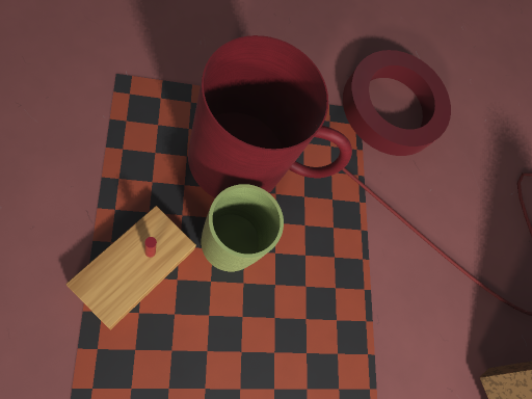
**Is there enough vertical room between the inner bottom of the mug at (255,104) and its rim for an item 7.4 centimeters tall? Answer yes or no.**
Yes

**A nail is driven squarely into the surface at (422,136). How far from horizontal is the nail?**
90°

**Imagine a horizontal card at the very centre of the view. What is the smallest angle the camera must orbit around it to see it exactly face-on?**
23°

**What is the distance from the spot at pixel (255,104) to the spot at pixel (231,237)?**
12.6 centimeters

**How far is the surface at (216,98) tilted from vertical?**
0°

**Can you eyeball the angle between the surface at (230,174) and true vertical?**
0°

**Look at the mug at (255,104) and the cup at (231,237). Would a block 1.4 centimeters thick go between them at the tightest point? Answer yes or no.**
No

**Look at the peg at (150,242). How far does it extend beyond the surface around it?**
3.5 centimeters

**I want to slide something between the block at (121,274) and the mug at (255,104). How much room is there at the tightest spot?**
4.5 centimeters

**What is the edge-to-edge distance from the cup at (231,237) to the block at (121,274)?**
0.6 centimeters

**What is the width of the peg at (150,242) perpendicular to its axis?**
0.8 centimeters

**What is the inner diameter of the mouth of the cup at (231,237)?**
5.2 centimeters

